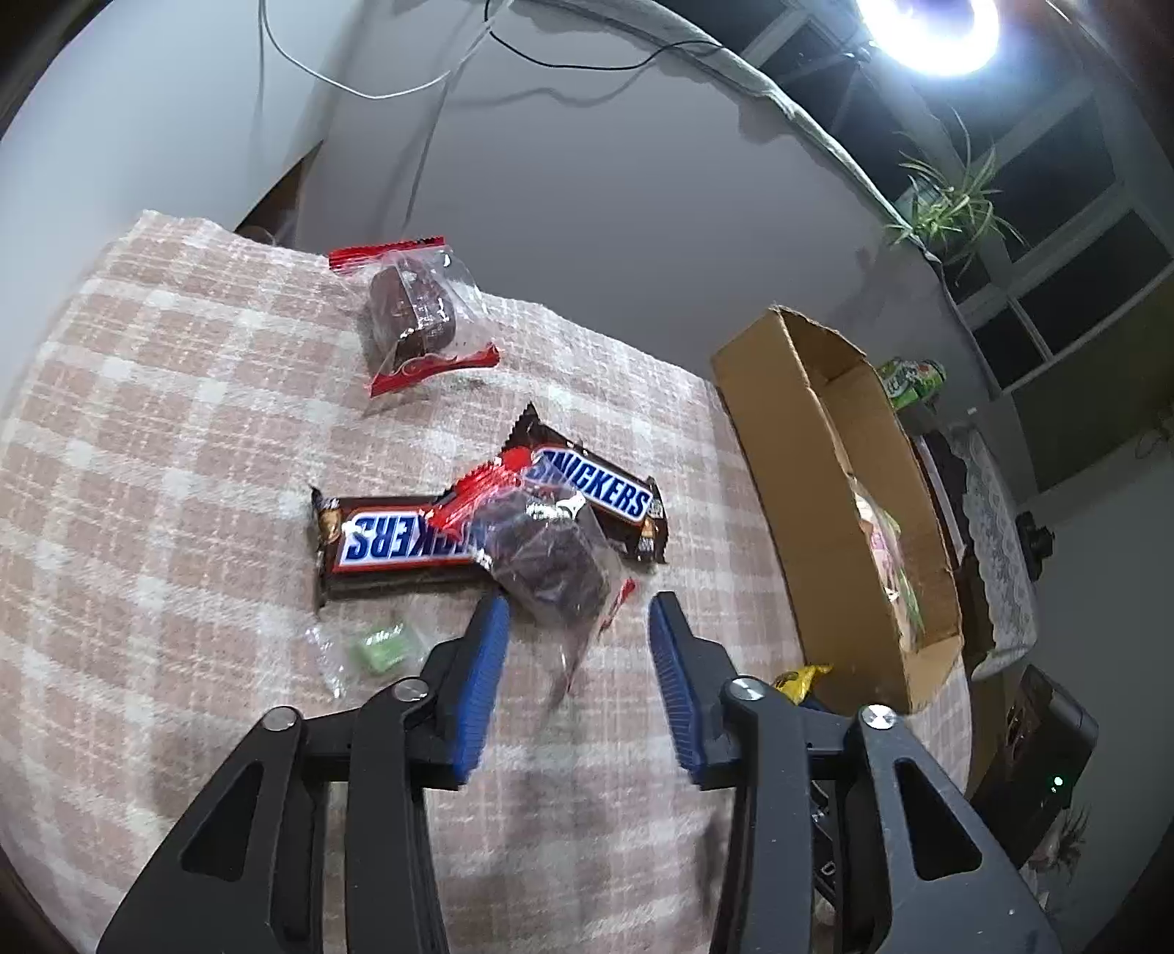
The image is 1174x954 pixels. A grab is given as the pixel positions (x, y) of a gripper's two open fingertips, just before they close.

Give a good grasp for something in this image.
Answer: [[327, 359], [478, 286]]

